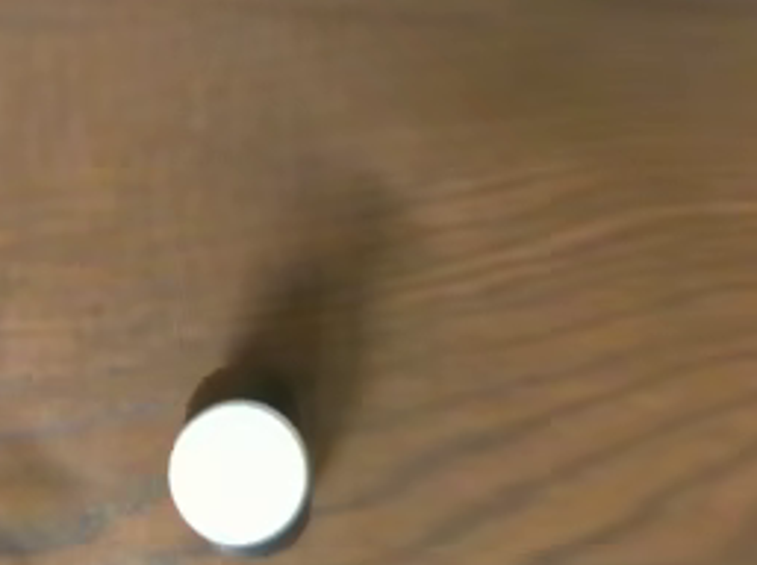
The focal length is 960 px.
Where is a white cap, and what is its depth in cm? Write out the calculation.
Location: (240, 454)
Endpoints: (238, 401), (238, 548)
Size in pixels = 548 - 401 = 147 px
Real size: about 3.3 cm
Depth = focal length * real size / size in pixels = 960 * 3.3 / 147 = 21.6 cm
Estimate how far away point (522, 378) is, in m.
0.323
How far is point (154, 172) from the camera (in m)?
0.324
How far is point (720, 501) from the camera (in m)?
0.323
